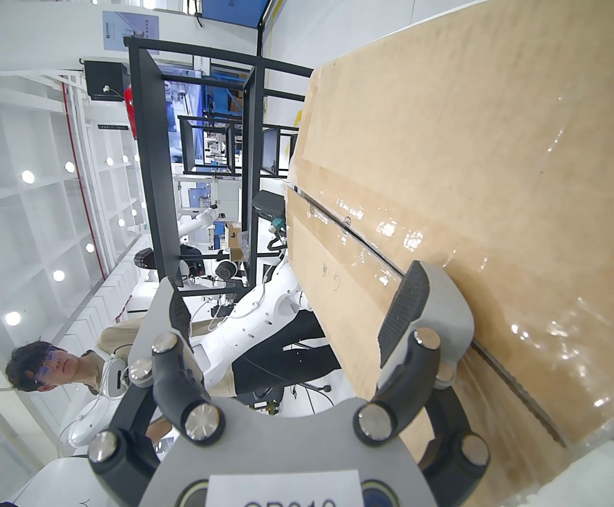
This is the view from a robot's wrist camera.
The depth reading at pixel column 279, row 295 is 43.3 cm.
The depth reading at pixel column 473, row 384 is 9.0 cm.
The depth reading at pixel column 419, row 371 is 6.8 cm.
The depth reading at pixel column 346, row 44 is 151.0 cm.
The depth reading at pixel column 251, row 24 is 320.5 cm.
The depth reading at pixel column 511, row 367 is 7.8 cm.
